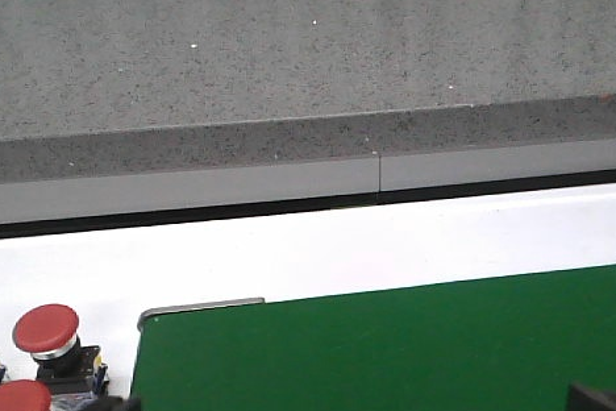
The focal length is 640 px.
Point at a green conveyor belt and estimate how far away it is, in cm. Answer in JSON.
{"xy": [327, 407], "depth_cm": 35.1}
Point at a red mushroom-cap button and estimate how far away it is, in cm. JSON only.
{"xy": [49, 327], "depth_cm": 39.4}
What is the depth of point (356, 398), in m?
0.355
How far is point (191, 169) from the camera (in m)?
0.552
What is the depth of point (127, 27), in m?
0.666
